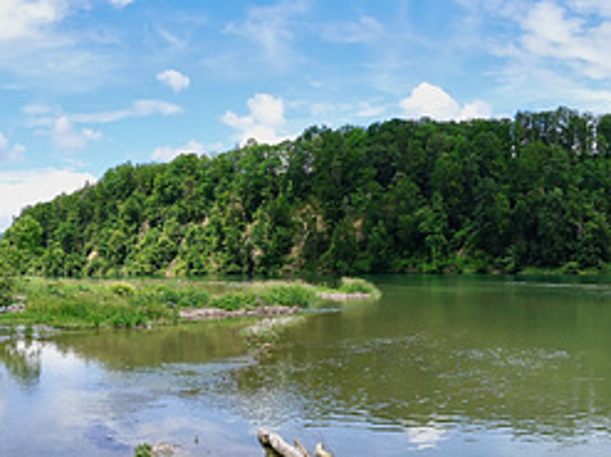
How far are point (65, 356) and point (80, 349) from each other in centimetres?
184

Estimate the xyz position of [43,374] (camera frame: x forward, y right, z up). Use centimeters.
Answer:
(2464, -773, -437)

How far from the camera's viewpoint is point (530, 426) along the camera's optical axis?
16850 mm

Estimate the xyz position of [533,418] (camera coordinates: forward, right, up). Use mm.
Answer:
(17575, 5205, -4340)

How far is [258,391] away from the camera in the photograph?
21184mm

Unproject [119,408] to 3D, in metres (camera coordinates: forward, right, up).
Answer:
(19.39, -4.33, -4.29)

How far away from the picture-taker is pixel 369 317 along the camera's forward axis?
141 feet

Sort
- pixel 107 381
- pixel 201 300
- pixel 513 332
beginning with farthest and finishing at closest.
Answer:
pixel 201 300 → pixel 513 332 → pixel 107 381

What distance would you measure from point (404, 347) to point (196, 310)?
15124mm

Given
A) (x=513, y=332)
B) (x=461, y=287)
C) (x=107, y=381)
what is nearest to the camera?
(x=107, y=381)

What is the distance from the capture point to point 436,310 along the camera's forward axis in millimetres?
47998

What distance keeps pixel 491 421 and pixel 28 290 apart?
38418 mm

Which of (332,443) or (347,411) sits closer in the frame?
(332,443)

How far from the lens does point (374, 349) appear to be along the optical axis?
29.2m

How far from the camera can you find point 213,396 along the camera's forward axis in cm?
2066

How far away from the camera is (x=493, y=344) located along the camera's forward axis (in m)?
30.5

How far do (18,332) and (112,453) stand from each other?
71.6ft

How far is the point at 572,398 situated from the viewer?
1967 cm

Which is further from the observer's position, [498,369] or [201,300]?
[201,300]

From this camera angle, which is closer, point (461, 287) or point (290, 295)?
point (290, 295)

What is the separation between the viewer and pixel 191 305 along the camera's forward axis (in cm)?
4259

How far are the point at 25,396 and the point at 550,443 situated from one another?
1325cm

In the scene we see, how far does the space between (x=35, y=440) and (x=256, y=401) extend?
5.39 meters
